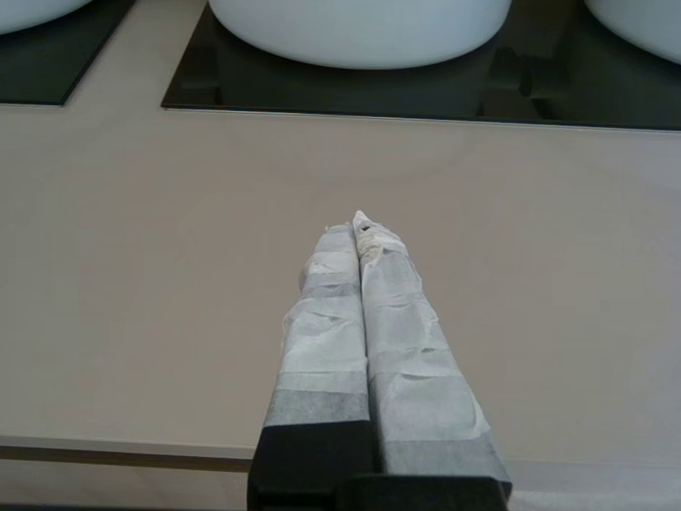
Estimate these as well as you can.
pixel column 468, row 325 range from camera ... 26.6 centimeters.
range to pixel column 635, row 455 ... 22.7 centimeters.
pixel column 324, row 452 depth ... 7.0 centimeters.
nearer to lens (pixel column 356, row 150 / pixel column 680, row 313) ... Pixel column 680, row 313.
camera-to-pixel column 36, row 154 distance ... 33.8 centimeters.
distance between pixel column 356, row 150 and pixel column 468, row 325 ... 15.5 centimeters.
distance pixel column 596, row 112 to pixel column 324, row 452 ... 40.3 centimeters.
